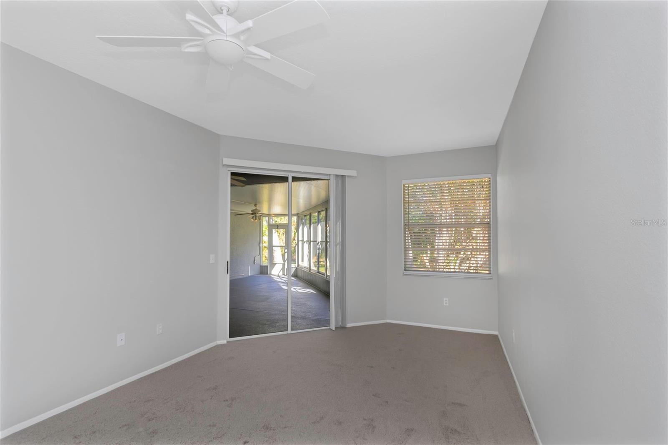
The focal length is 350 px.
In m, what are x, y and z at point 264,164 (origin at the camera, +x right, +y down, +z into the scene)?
(-0.90, -0.75, 4.53)

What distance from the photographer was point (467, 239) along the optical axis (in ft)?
16.1

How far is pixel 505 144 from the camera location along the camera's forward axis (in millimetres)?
3686

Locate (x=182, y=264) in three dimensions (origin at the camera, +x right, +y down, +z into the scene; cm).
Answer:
(-166, 46, 382)

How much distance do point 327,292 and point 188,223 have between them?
2.16 metres

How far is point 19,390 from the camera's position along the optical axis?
240 centimetres

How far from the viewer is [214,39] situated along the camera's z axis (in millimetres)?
1823

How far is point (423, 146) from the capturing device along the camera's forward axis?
15.9 feet

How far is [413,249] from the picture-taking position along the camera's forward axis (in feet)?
17.1

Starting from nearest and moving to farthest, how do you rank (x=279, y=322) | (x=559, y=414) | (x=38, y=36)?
(x=559, y=414) → (x=38, y=36) → (x=279, y=322)

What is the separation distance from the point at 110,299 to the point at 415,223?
12.8 feet

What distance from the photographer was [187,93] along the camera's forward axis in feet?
10.3

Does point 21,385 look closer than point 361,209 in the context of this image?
Yes

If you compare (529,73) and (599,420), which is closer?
(599,420)

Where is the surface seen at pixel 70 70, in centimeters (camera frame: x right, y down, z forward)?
(-207, -119, 274)

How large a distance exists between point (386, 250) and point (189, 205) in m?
2.90

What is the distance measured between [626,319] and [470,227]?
3.94m

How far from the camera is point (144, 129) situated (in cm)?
337

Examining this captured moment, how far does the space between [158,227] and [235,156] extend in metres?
1.37

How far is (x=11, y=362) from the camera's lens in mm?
2355

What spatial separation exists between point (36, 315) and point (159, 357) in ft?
4.14

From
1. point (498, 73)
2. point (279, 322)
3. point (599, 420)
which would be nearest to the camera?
point (599, 420)

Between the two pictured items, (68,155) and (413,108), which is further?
(413,108)
